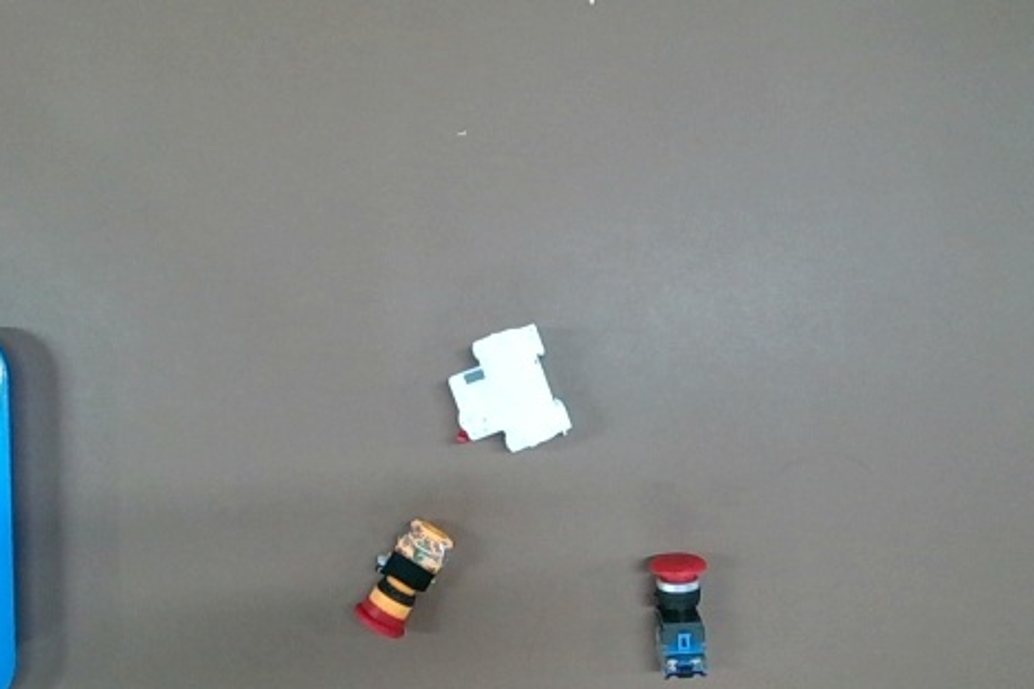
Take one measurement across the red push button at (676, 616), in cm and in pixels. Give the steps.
Actual size: about 8.2 cm
Edges: (676, 553), (676, 676)
Size in pixels = 676 - 553 = 123 px
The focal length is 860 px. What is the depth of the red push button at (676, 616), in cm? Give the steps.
Distance from the camera = focal length * actual size / size in pixels = 860 * 8.2 / 123 = 57.3 cm
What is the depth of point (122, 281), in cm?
59.2
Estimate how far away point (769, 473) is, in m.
0.598
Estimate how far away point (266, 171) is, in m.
0.589
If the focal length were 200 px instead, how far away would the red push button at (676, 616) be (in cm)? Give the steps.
Distance from the camera = focal length * actual size / size in pixels = 200 * 8.2 / 123 = 13.3 cm
